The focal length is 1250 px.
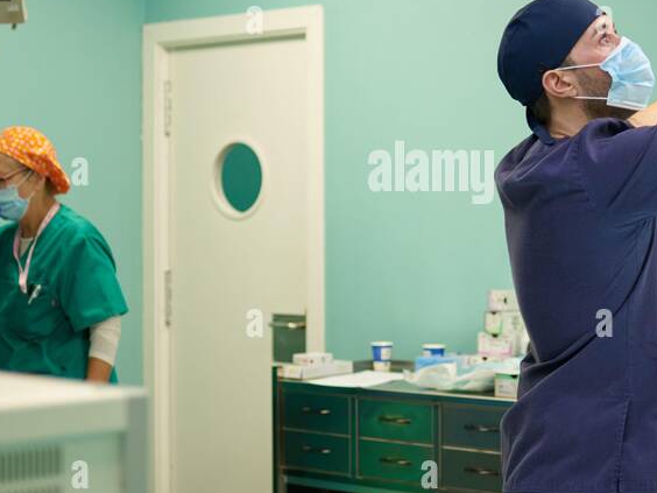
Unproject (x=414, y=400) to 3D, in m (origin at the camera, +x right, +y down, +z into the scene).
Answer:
(0.25, 0.45, 3.67)

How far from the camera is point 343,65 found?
4.41 metres

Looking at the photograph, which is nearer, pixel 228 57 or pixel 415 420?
pixel 415 420

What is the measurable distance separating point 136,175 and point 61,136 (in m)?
0.38

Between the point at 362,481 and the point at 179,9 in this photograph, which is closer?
the point at 362,481

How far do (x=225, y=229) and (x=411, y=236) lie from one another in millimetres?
858

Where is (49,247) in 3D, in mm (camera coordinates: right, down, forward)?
(-726, 2, 3337)

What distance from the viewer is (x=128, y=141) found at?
4.91 meters

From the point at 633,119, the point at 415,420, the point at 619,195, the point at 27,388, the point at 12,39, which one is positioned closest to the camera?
the point at 27,388

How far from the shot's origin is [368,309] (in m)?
4.33

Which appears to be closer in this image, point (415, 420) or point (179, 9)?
point (415, 420)

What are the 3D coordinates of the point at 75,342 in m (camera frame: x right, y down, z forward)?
(-0.67, 0.25, 3.39)

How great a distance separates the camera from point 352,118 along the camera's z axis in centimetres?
438

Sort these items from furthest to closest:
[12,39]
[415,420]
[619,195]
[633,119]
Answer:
[12,39]
[415,420]
[633,119]
[619,195]

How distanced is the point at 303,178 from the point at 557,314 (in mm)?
2723

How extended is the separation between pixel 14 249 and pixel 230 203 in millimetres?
1451

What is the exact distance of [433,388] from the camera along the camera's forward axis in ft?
12.0

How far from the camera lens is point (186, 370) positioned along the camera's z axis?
4.89 m

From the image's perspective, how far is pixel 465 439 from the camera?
11.7 feet

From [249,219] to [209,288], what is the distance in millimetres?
333

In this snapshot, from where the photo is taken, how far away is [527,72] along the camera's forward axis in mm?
2007

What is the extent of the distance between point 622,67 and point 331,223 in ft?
8.15

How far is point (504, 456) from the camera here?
2041 millimetres
